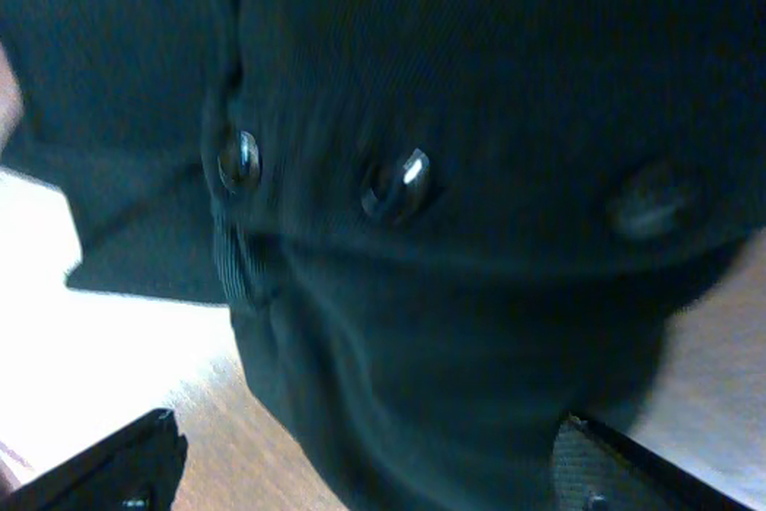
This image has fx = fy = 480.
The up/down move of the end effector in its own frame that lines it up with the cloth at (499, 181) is 4 cm up.
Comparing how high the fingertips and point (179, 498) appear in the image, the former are higher.
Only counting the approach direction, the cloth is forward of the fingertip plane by 4 cm.
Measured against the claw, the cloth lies right.
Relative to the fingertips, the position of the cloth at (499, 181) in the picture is higher.
